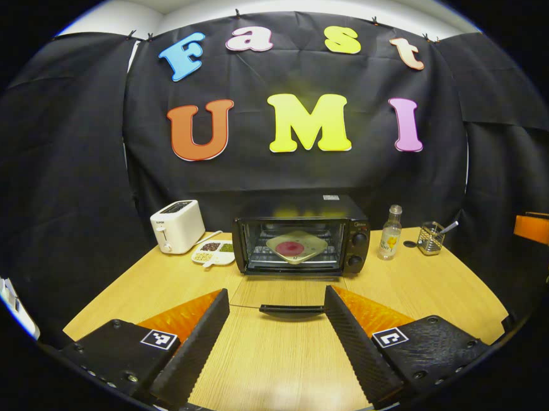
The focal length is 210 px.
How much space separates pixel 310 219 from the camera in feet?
1.41

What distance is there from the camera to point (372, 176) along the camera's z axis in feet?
2.45

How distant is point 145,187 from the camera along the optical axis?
2.530 feet

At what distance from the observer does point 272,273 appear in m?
0.48

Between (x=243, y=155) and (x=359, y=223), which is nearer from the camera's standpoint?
(x=359, y=223)

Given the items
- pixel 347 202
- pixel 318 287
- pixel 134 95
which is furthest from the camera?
pixel 134 95

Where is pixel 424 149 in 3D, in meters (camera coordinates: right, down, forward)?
(0.662, -0.281, 0.676)

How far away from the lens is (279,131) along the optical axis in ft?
2.42

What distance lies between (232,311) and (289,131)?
70.8 centimetres

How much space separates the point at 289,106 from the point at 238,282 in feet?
2.37

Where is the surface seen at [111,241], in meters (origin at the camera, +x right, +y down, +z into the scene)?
(-0.679, 0.170, 0.618)

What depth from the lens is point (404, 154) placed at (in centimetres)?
69.9

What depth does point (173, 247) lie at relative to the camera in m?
0.58

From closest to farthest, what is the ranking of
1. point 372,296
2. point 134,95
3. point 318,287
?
1. point 372,296
2. point 318,287
3. point 134,95

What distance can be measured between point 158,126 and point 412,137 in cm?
108.5

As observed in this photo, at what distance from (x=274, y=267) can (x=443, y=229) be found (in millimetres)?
543

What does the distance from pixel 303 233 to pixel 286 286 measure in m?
0.18

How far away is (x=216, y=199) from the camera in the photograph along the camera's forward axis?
2.620ft

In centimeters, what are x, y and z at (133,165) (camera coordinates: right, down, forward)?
(-63.0, -20.1, 71.9)

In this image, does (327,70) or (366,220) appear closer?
(366,220)

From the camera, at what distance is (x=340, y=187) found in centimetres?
77.1

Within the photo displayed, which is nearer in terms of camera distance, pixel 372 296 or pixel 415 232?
pixel 372 296

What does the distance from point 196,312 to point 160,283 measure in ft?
1.52
